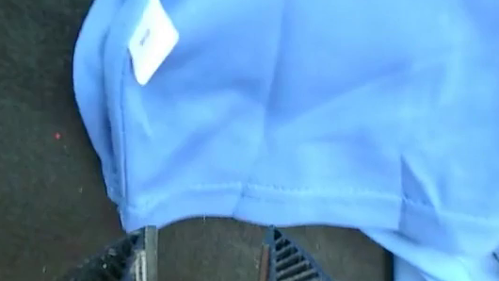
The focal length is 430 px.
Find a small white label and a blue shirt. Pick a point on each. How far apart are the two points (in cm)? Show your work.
Small white label: at (152, 37), depth: about 13.8 cm
Blue shirt: at (324, 91), depth: about 16.2 cm
Difference across the image: about 6.4 cm
Depth difference = 16.2 - 13.8 = 2.4 cm
Distance = sqrt(difference across the image^2 + depth difference^2) = sqrt(6.4^2 + 2.4^2) = 6.8 cm
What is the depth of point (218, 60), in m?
0.149
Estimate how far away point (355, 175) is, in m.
0.174
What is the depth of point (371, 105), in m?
0.165
